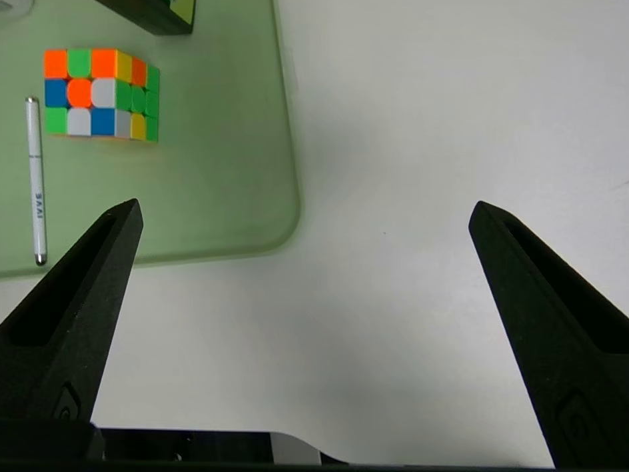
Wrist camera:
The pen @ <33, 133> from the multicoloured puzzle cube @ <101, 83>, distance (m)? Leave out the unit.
0.120

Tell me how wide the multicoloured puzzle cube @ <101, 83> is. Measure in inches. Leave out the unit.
3.0

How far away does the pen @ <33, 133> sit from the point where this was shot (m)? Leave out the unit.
0.360

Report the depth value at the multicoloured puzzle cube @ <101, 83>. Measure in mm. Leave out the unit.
279

